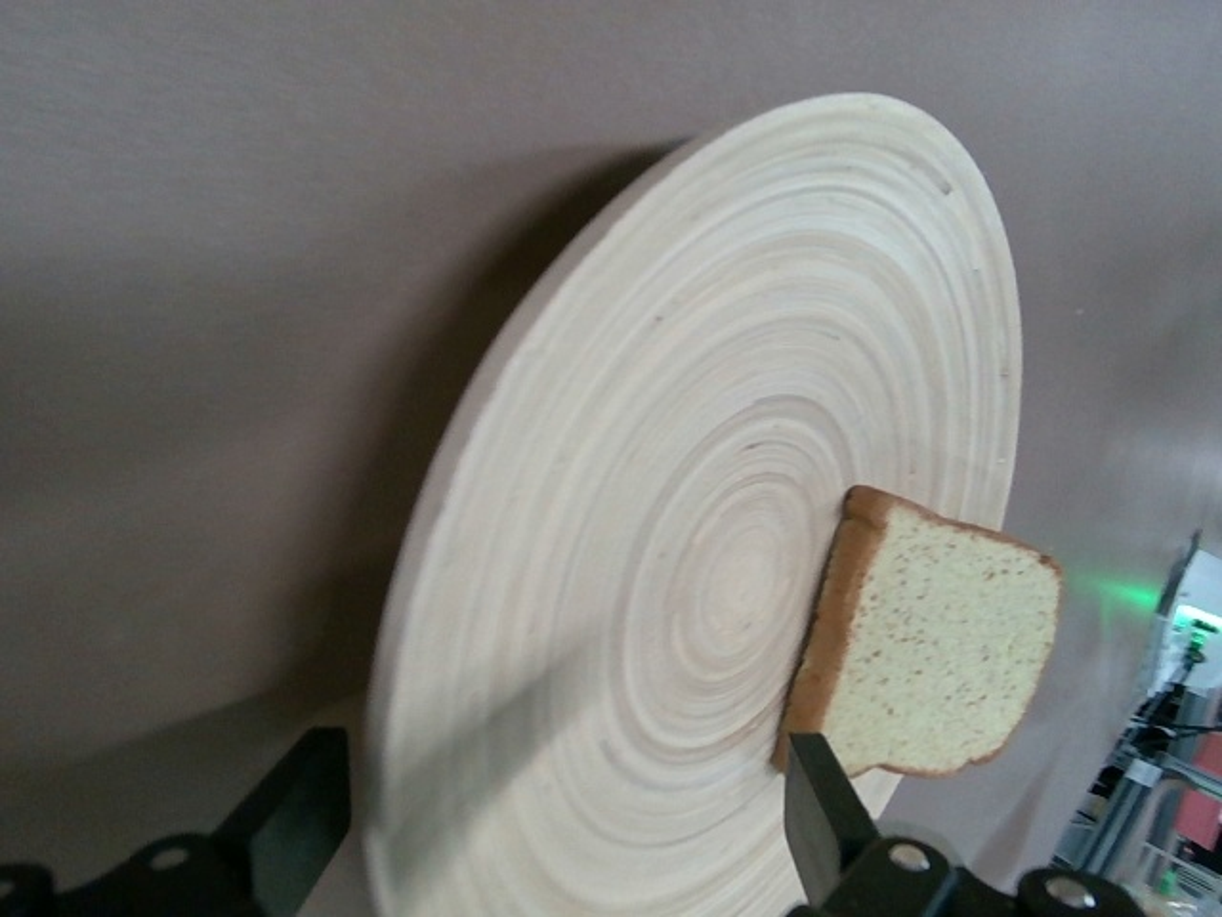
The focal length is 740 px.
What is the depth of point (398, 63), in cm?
14.4
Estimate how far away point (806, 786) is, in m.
0.129
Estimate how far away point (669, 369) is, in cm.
19.1
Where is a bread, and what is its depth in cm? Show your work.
Location: (927, 650)
Edge pixels: (890, 769), (963, 524)
Size in pixels = √((963 - 890)² + (769 - 524)²) = 256 px
Physical size ≈ 10.5 cm
Depth = focal length · physical size / size in pixels = 740 · 10.5 / 256 = 30.4 cm
